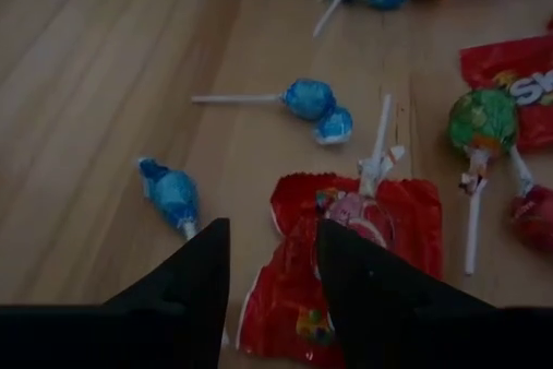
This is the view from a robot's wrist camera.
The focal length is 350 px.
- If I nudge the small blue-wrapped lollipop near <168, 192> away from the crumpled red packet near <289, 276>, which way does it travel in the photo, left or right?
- left
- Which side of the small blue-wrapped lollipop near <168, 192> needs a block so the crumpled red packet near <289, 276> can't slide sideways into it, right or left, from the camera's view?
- right
